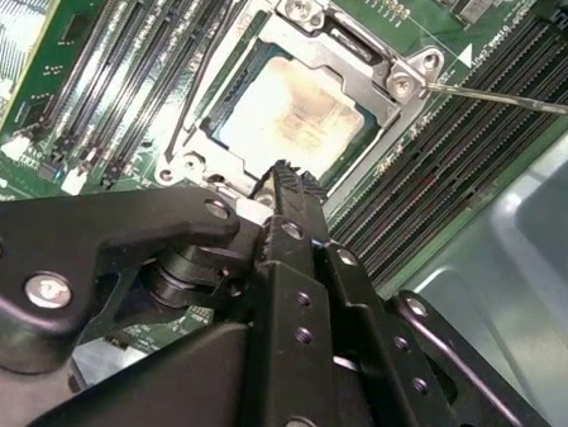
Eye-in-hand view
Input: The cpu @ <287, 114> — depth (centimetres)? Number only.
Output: 18.4
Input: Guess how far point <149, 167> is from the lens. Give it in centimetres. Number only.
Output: 20.0
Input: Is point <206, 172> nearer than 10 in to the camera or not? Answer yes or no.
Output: yes
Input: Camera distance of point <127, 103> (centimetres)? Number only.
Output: 18.4
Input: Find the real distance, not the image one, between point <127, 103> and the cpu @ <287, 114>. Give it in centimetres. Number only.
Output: 6.0
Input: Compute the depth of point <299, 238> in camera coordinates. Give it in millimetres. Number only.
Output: 127
